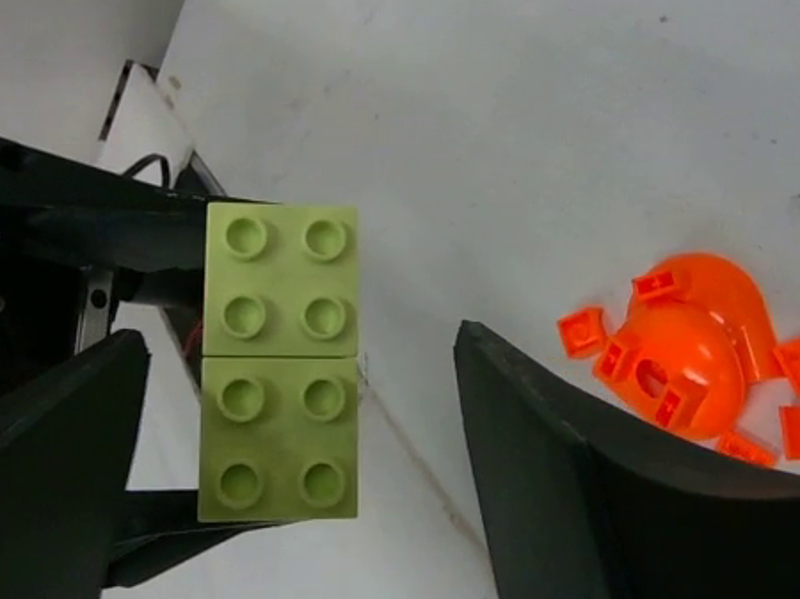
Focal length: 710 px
[request] Find the true width of the green brick at 280,416. Report lengths in inches.
[reply] Roughly 1.2 inches
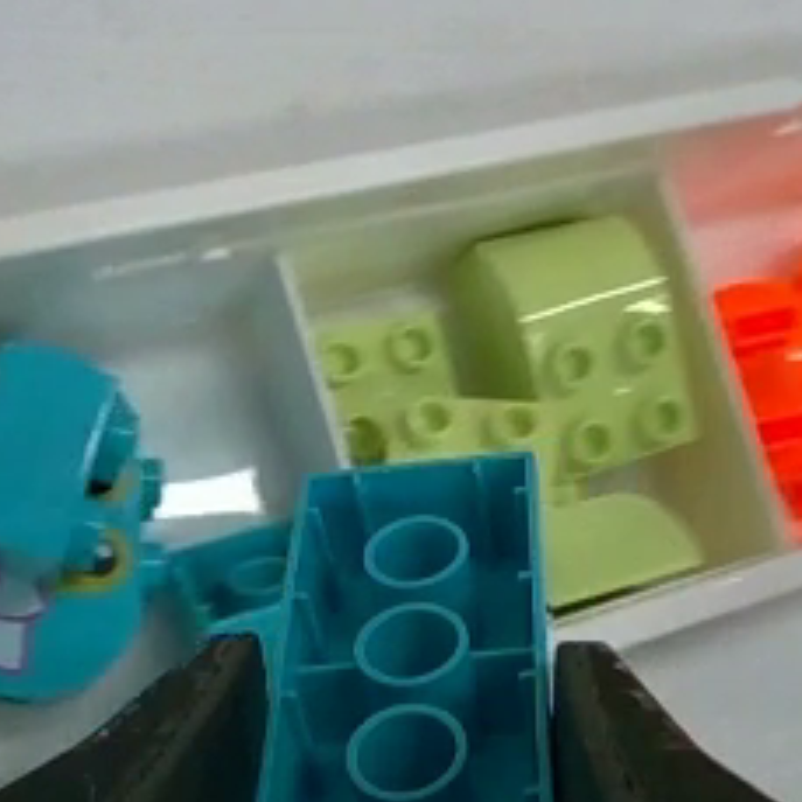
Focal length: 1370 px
[request] Find the true width of the yellow-green lego at 558,306. Report lengths in inches.
[reply] Roughly 1.6 inches
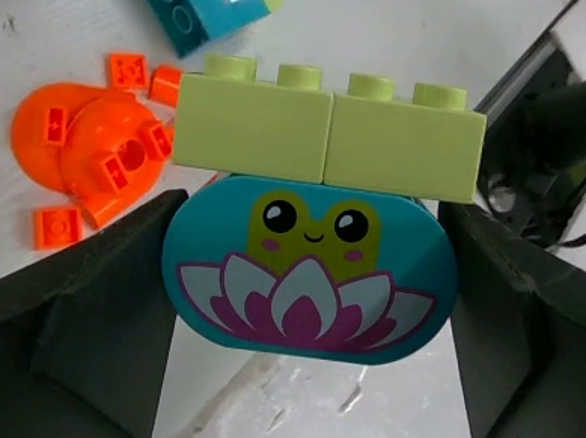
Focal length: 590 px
[request] Find the true width of the yellow-green brick at 244,125. Report lengths in inches.
[reply] Roughly 0.8 inches
